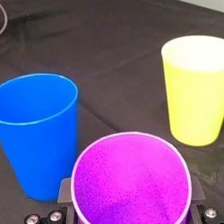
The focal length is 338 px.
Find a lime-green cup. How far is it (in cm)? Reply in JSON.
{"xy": [199, 90], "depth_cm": 25.7}
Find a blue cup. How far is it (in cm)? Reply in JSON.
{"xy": [34, 131], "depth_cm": 20.7}
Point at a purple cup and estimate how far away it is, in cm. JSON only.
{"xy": [131, 194], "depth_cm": 19.4}
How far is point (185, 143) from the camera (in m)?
0.298
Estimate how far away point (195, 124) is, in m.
0.280
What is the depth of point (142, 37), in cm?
50.8
